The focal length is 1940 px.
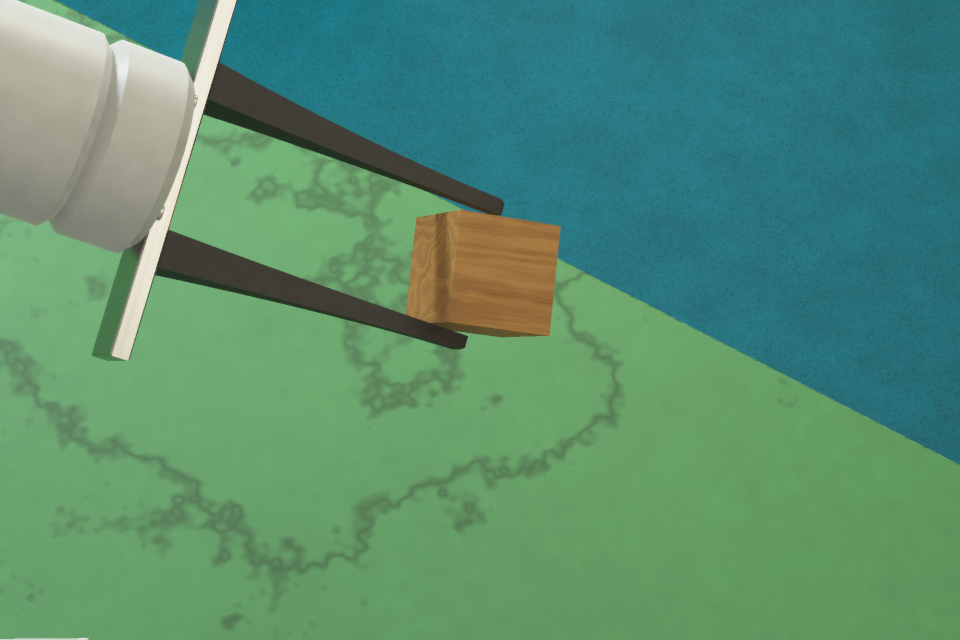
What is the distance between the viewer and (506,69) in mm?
1912

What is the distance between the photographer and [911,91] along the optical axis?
6.158 feet

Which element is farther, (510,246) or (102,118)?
(510,246)

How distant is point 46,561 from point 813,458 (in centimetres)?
30.7

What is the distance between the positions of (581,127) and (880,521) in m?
1.138

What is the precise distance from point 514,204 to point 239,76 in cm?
123.8

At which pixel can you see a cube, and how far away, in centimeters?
(483, 273), 60.6 centimeters

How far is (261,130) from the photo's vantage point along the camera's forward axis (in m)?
0.599

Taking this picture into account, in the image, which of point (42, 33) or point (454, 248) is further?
point (454, 248)

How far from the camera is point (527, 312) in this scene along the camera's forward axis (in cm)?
61.3

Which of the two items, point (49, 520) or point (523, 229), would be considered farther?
point (49, 520)

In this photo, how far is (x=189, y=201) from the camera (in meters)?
0.865

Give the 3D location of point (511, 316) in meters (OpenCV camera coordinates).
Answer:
(0.010, -0.001, 0.610)

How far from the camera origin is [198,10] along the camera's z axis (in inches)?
23.45

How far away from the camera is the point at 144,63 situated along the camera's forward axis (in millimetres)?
559

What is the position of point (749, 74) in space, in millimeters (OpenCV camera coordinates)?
(263, -240, 1897)

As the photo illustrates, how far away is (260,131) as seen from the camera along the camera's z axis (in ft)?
1.970
